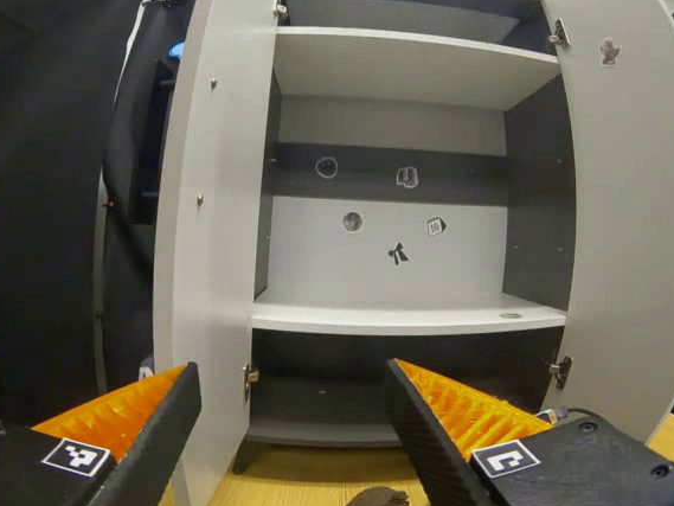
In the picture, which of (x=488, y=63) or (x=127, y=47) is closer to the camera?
(x=488, y=63)

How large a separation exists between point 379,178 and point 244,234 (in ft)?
1.395

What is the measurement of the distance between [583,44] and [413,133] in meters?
0.416

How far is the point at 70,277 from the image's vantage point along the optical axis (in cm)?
81.3

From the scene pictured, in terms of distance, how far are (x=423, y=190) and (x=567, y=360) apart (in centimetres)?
47.4

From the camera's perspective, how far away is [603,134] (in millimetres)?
396

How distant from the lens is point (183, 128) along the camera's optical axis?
201 millimetres

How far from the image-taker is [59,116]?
2.226 feet

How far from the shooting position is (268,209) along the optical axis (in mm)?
671

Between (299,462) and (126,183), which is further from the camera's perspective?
(126,183)

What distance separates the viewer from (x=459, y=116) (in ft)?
2.424

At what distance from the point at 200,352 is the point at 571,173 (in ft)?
1.840

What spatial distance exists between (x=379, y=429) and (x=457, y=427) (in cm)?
46.0

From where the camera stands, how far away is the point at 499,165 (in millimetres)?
758

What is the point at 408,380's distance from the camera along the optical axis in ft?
0.446

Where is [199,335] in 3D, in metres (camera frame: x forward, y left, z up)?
(0.267, 0.101, -0.074)

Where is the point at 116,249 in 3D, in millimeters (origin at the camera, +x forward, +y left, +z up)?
(995, 652, -7)

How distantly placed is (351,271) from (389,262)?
81 mm

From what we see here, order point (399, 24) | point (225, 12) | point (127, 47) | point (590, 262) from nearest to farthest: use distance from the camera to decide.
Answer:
point (225, 12), point (590, 262), point (399, 24), point (127, 47)

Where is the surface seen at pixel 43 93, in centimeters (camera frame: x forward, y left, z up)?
(60.0, 67.5, 39.2)

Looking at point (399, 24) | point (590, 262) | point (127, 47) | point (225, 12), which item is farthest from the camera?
point (127, 47)

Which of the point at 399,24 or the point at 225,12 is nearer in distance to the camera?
the point at 225,12

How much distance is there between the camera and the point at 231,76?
0.280m
